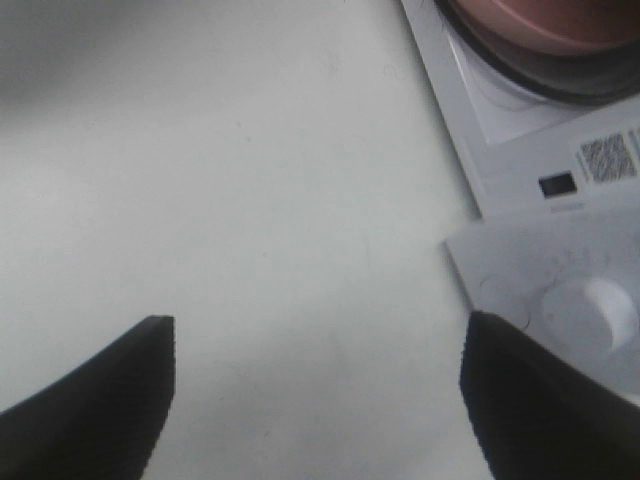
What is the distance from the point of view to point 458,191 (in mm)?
349

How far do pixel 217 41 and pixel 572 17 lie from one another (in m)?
0.224

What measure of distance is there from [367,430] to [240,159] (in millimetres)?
179

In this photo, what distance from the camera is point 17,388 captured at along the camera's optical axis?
239mm

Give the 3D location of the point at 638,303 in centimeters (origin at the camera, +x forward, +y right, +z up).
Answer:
(21.4, 13.6, -3.5)

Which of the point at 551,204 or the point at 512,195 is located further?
the point at 512,195

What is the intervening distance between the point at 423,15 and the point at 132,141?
0.614 ft

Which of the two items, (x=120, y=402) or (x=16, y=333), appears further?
(x=16, y=333)

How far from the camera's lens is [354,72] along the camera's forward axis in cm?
33.1

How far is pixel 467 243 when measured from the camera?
29.9 centimetres

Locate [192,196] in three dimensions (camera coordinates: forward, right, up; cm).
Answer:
(28.1, -7.2, 1.4)

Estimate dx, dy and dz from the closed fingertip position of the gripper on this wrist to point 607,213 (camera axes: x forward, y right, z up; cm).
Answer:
(9.2, 12.1, 3.4)

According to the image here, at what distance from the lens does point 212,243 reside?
28.1cm

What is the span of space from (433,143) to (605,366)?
17.2cm

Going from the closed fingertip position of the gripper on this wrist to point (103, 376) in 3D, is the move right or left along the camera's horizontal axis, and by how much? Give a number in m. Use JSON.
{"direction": "left", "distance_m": 0.037}

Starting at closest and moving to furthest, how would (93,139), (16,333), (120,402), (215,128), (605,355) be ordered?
1. (120,402)
2. (605,355)
3. (16,333)
4. (93,139)
5. (215,128)

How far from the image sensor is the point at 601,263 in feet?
0.732

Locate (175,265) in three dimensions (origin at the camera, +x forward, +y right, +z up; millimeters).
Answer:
(272, -79, -24)

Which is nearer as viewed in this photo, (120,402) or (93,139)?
(120,402)

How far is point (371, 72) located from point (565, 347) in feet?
0.668

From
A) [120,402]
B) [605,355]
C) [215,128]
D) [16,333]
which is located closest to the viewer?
[120,402]

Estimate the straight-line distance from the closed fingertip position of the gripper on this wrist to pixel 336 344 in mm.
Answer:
187

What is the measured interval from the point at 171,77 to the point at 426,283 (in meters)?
0.203

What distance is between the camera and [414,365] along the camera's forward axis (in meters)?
0.319

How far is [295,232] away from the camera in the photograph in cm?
30.1

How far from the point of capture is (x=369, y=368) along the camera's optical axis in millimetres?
307

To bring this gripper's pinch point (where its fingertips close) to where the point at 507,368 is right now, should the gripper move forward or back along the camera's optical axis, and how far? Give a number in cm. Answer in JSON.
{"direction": "back", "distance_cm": 2.3}
